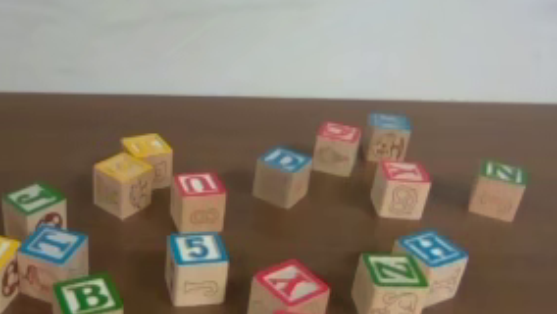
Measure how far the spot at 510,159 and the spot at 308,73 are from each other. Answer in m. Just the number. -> 0.195
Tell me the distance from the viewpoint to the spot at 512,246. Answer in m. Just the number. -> 0.468
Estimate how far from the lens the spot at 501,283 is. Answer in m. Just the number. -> 0.429
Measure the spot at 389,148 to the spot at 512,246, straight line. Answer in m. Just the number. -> 0.124
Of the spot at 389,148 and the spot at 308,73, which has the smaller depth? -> spot at 389,148
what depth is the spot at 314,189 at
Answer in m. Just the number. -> 0.499
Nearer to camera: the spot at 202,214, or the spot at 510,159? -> spot at 202,214
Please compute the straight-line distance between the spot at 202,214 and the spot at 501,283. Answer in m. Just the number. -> 0.192
